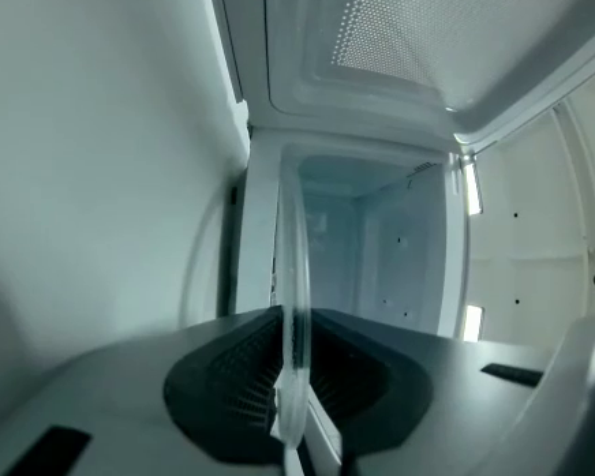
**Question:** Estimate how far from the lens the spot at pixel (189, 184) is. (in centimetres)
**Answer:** Approximately 11.0 centimetres

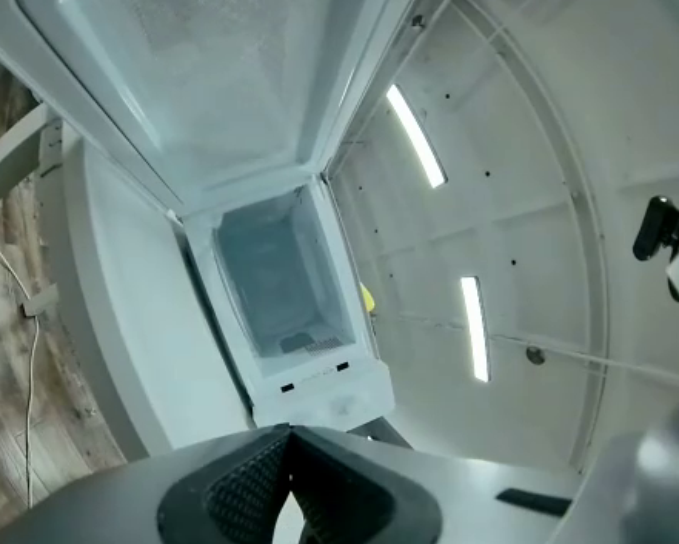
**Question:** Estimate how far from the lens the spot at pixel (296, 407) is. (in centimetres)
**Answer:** Approximately 32.7 centimetres

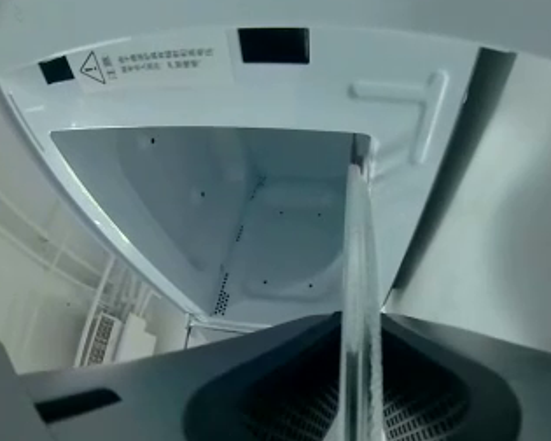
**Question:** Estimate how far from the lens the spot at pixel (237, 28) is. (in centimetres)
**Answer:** Approximately 7.2 centimetres

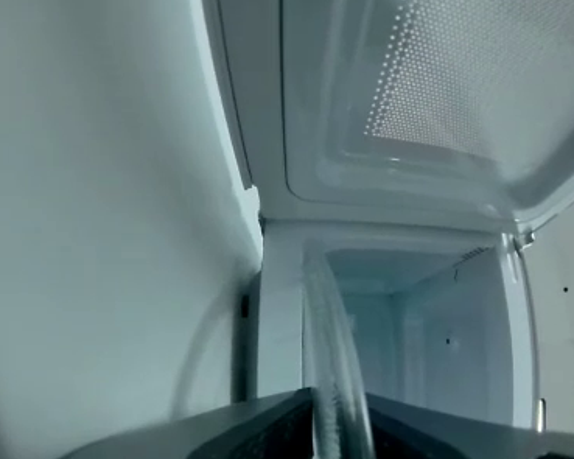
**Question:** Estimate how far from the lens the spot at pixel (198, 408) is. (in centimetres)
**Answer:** Approximately 10.4 centimetres

